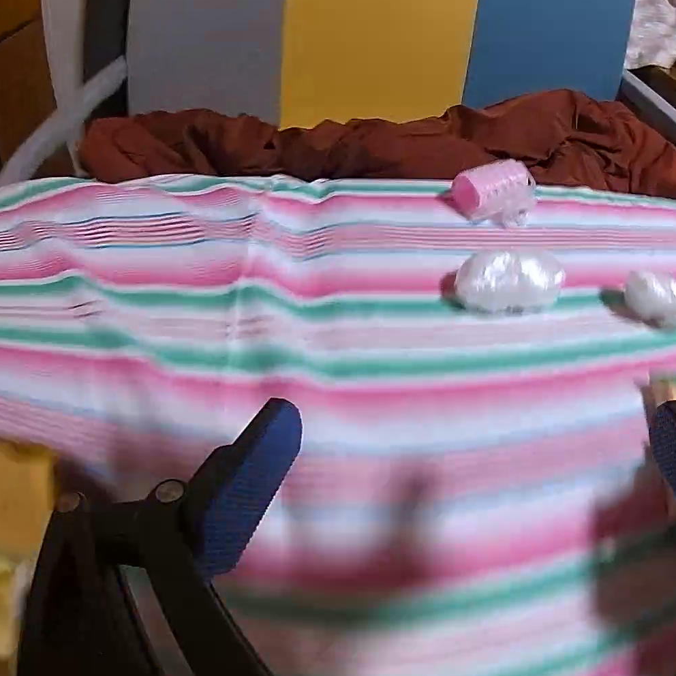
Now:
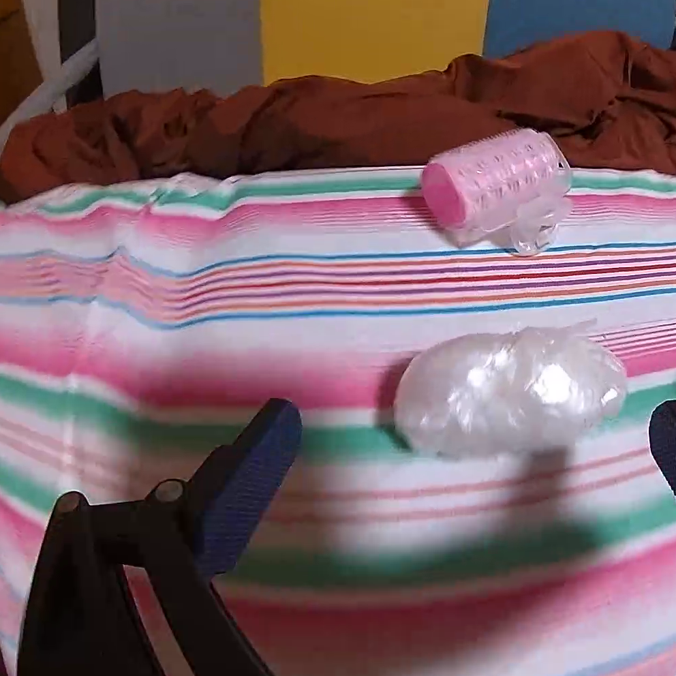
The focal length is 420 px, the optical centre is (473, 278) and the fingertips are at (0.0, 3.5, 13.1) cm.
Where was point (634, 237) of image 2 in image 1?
[573, 223]
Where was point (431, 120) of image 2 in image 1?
[448, 152]
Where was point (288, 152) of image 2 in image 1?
[359, 167]
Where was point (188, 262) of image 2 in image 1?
[304, 225]
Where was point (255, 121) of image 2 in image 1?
[337, 145]
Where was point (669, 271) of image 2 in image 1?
[595, 241]
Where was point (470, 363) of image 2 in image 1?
[494, 258]
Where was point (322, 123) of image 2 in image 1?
[385, 150]
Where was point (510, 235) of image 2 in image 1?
[502, 217]
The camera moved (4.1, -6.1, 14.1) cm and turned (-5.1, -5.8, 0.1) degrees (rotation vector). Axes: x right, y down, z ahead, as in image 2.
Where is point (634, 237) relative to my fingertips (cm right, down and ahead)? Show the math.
Match in image 1: (573, 223)
Lens distortion: small
Corrected for the turn = (573, 223) rotated by (5.1, 5.8, -0.1) degrees = (621, 182)
Parallax in y = 182 - 237 = -55 px
Pixels from centre = 182 - 278 = -96 px
Depth = (focal length * move down - pixels from centre * move ahead) / parallax = (420 * (-6.1) - (-96) * 14.1) / (-55) = (-2562 - (-1353.6)) / (-55) = -1208.4 / (-55) = 22.0 cm
Right of the camera: about 8.9 cm
Down from the camera: about -2.3 cm
Offset = (right, down, depth) - fingertips = (8.9, -2.3, 22.0) - (0.0, 3.5, 13.1) = (8.9, -5.8, 8.9) cm
Is that point where the fingertips would close? no
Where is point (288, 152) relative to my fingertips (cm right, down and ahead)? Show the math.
Match in image 1: (359, 167)
Lens distortion: too large to triangulate
Depth: about 21.7 cm
Right of the camera: about -10.6 cm
Down from the camera: about -7.3 cm
Offset = (right, down, depth) - fingertips = (-10.6, -7.3, 21.7) - (0.0, 3.5, 13.1) = (-10.6, -10.8, 8.6) cm
Is that point where the fingertips would close? no
